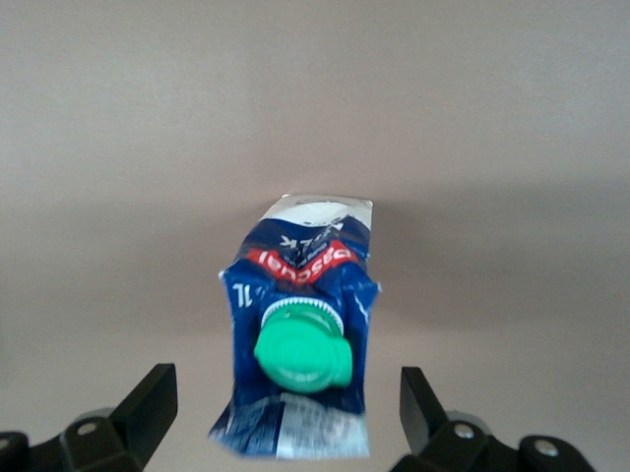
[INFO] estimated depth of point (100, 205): 334 millimetres
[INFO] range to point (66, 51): 302 millimetres
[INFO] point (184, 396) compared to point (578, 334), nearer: Point (578, 334)
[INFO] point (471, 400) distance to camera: 348 millimetres
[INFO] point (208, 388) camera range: 374 millimetres
